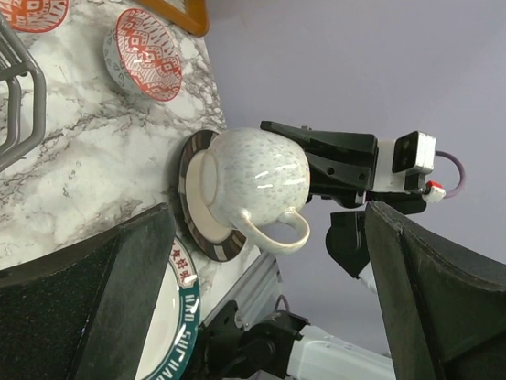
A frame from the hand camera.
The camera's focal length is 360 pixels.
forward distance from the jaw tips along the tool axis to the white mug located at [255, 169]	10.9 centimeters
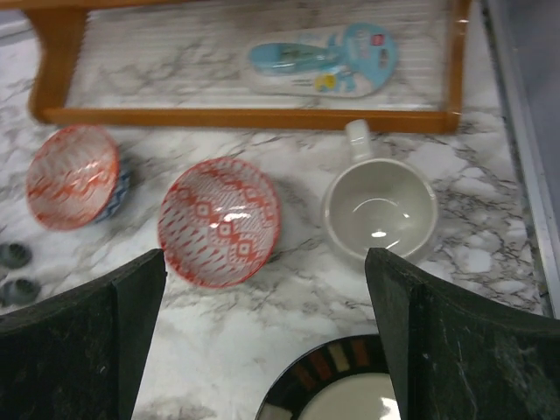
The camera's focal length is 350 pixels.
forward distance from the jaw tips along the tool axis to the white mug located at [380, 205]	13.3 centimeters
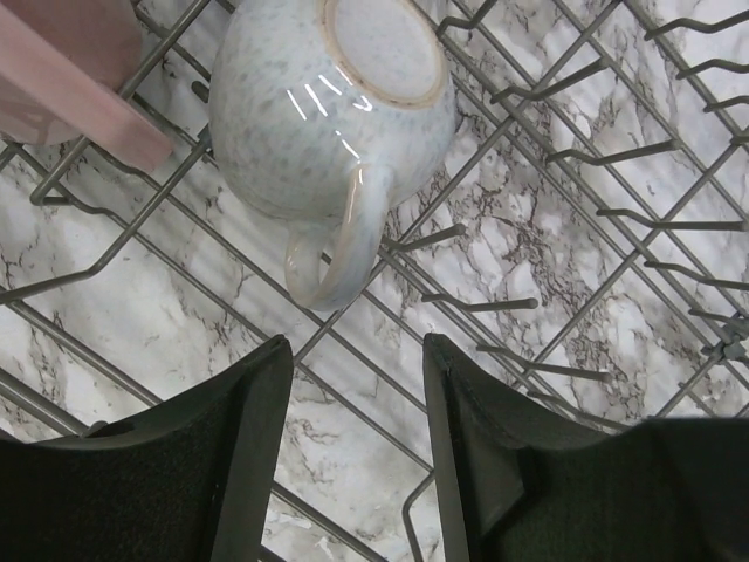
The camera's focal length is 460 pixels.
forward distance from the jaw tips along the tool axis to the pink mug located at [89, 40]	8.0 centimeters
